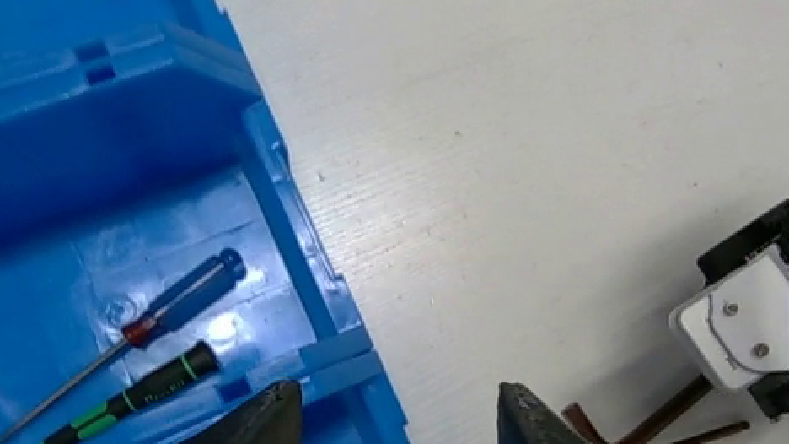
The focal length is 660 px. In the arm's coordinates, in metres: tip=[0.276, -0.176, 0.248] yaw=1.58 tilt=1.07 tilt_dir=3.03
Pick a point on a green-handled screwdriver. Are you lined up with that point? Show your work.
Green-handled screwdriver: at (194, 365)
Where the gripper would land if it went straight down: (325, 422)
Error right in the image ≈ -0.072 m
Error up in the image ≈ 0.030 m
Image right, in the arm's axes = (cos(yaw), sin(yaw)) = (cos(1.58), sin(1.58)) = (-0.009, 1.000)
Image up, in the arm's axes = (-sin(yaw), cos(yaw)) = (-1.000, -0.009)
Move = error right × image right + error up × image up = -0.072 × (-0.009, 1.000) + 0.030 × (-1.000, -0.009) = (-0.029, -0.072) m
Target = tip + move = (0.276, -0.176) + (-0.029, -0.072) = (0.247, -0.248) m
Distance to move = √((-0.029)² + (-0.072)²) = 0.078 m
Lined up (within 0.02 m)? 0.078 ≥ 0.02, so no
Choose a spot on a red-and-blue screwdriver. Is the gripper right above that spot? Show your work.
Red-and-blue screwdriver: at (218, 274)
Where the gripper would land if it went straight down: (325, 422)
Error right in the image ≈ -0.061 m
Error up in the image ≈ 0.079 m
Image right, in the arm's axes = (cos(yaw), sin(yaw)) = (cos(1.58), sin(1.58)) = (-0.009, 1.000)
Image up, in the arm's axes = (-sin(yaw), cos(yaw)) = (-1.000, -0.009)
Move = error right × image right + error up × image up = -0.061 × (-0.009, 1.000) + 0.079 × (-1.000, -0.009) = (-0.078, -0.062) m
Target = tip + move = (0.276, -0.176) + (-0.078, -0.062) = (0.198, -0.238) m
Distance to move = √((-0.078)² + (-0.062)²) = 0.100 m
Lined up (within 0.02 m)? 0.100 ≥ 0.02, so no
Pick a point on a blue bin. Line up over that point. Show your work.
Blue bin: at (68, 176)
Where the gripper would land if it went straight down: (325, 422)
Error right in the image ≈ -0.133 m
Error up in the image ≈ 0.117 m
Image right, in the arm's axes = (cos(yaw), sin(yaw)) = (cos(1.58), sin(1.58)) = (-0.009, 1.000)
Image up, in the arm's axes = (-sin(yaw), cos(yaw)) = (-1.000, -0.009)
Move = error right × image right + error up × image up = -0.133 × (-0.009, 1.000) + 0.117 × (-1.000, -0.009) = (-0.116, -0.134) m
Target = tip + move = (0.276, -0.176) + (-0.116, -0.134) = (0.160, -0.310) m
Distance to move = √((-0.116)² + (-0.134)²) = 0.177 m
Lined up before the move (within 0.02 m)? 0.177 ≥ 0.02, so no
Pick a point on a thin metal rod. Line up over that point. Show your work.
Thin metal rod: at (120, 345)
Where the gripper would land if it went straight down: (325, 422)
Error right in the image ≈ -0.111 m
Error up in the image ≈ 0.039 m
Image right, in the arm's axes = (cos(yaw), sin(yaw)) = (cos(1.58), sin(1.58)) = (-0.009, 1.000)
Image up, in the arm's axes = (-sin(yaw), cos(yaw)) = (-1.000, -0.009)
Move = error right × image right + error up × image up = -0.111 × (-0.009, 1.000) + 0.039 × (-1.000, -0.009) = (-0.038, -0.111) m
Target = tip + move = (0.276, -0.176) + (-0.038, -0.111) = (0.238, -0.287) m
Distance to move = √((-0.038)² + (-0.111)²) = 0.117 m
Lined up before the move (within 0.02 m)? 0.117 ≥ 0.02, so no
